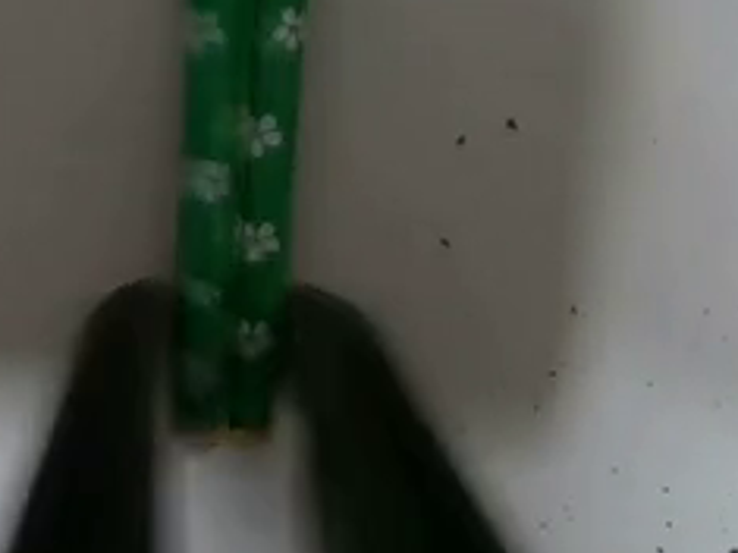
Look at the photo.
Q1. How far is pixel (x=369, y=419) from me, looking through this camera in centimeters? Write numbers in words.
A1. Eleven centimetres.

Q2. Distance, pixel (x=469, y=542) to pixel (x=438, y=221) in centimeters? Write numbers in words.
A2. Five centimetres.

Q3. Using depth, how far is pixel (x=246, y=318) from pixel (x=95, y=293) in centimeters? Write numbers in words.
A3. Two centimetres.

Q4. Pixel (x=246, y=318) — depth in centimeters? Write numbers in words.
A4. Twelve centimetres.

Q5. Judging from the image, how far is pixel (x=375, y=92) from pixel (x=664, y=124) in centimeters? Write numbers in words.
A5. Three centimetres.

